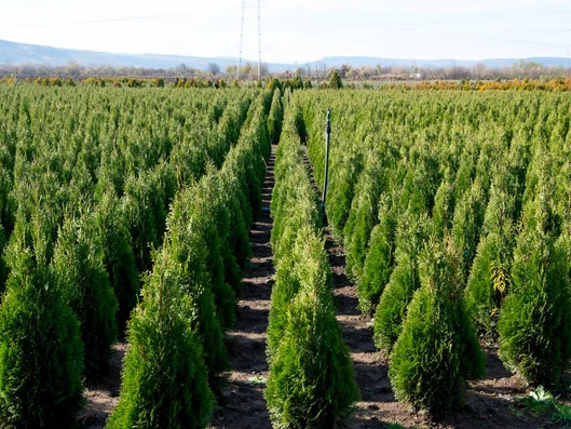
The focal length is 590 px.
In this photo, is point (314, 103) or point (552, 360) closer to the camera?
point (552, 360)

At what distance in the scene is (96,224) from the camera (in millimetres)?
7709

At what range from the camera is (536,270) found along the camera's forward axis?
21.4 ft

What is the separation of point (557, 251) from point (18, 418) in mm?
5952

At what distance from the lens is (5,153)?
51.3ft

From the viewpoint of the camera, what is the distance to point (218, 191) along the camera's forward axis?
9337 millimetres

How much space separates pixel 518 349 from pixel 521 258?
1024 millimetres

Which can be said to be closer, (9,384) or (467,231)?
(9,384)

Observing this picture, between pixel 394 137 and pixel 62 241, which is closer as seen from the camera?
pixel 62 241

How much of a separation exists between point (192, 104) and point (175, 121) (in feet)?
29.3

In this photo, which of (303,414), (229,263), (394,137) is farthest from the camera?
(394,137)

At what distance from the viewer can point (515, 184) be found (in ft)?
40.5

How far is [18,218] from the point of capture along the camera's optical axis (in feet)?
29.4

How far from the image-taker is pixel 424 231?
24.9 feet

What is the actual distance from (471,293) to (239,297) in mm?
3447

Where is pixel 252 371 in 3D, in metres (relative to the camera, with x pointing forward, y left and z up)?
(7.18, 0.41, -1.91)

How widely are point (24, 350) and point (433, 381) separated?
12.9ft

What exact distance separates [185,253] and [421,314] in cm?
263

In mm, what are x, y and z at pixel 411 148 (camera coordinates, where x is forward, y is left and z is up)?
(15294, -3292, 1716)

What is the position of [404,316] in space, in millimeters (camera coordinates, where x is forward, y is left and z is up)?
(6671, -1350, -1154)

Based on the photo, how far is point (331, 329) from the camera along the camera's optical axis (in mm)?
5394

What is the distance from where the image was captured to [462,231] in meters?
9.14

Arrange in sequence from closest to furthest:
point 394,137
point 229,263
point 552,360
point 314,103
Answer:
point 552,360, point 229,263, point 394,137, point 314,103
